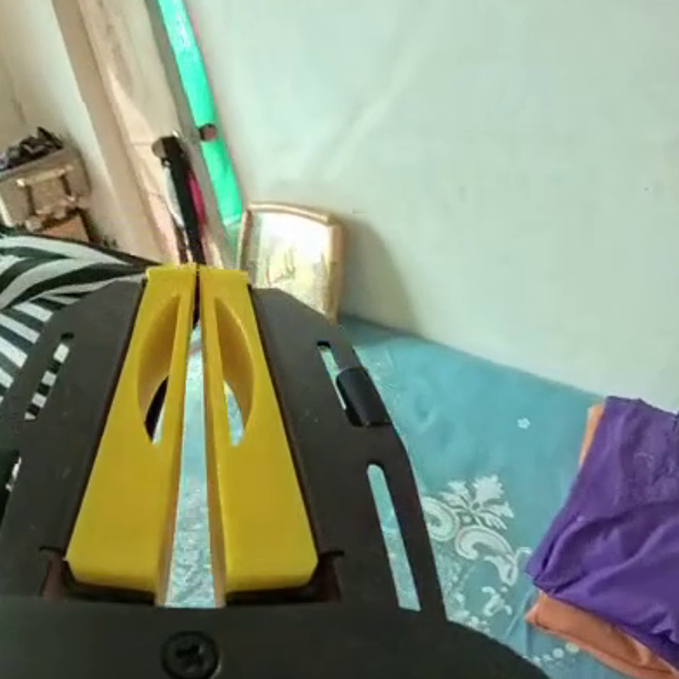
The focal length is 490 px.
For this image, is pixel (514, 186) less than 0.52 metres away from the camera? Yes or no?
no
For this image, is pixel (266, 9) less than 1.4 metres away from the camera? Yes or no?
yes
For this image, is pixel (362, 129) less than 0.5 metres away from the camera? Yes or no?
no
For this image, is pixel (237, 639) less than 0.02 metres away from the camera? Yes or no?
no
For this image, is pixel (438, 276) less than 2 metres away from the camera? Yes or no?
yes
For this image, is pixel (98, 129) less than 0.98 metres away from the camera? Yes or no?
no
